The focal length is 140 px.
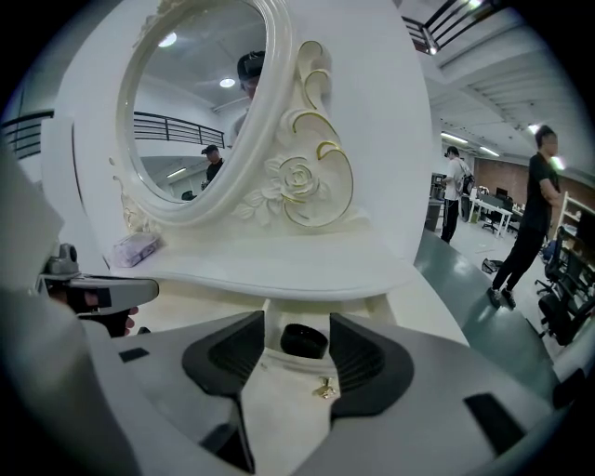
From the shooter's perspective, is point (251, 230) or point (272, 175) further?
point (251, 230)

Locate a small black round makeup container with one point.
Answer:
(304,340)

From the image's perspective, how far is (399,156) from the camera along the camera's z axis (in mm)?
189

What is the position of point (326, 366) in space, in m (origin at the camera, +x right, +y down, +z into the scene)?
(0.022, 0.092, 0.084)

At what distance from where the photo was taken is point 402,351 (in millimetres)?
40

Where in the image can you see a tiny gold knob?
(326,388)

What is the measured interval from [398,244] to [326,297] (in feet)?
0.778

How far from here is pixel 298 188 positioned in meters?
0.192

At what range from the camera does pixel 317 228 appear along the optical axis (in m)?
0.233

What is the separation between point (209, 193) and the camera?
216 mm

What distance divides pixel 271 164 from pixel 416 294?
327 mm

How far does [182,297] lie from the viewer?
0.257 m

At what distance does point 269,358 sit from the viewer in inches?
3.83

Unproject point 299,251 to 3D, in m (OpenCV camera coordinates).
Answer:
(0.004, 0.011, 0.210)

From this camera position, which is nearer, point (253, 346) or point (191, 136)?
point (253, 346)

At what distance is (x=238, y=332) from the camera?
0.064m

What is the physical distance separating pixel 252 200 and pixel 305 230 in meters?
0.105

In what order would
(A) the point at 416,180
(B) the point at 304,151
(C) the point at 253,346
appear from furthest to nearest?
(A) the point at 416,180 > (B) the point at 304,151 > (C) the point at 253,346

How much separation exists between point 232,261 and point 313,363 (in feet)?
0.560
